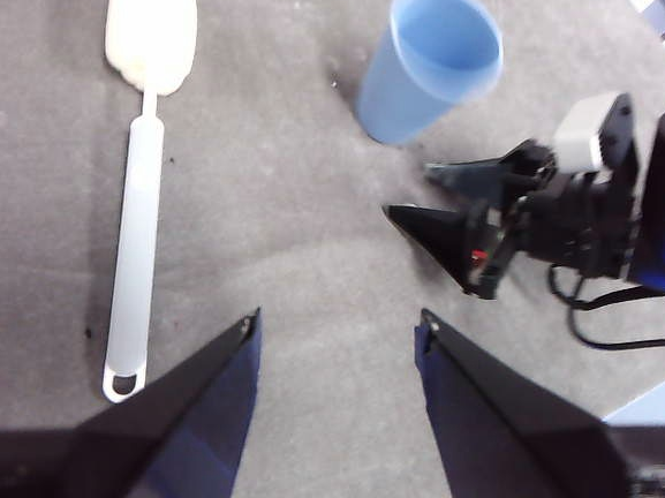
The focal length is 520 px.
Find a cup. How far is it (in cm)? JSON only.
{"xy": [437, 60], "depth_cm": 39.5}
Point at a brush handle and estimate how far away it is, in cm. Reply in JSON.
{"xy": [129, 308], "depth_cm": 27.4}
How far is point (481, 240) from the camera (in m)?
0.339
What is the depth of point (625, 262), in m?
0.305
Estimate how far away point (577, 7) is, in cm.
76.6
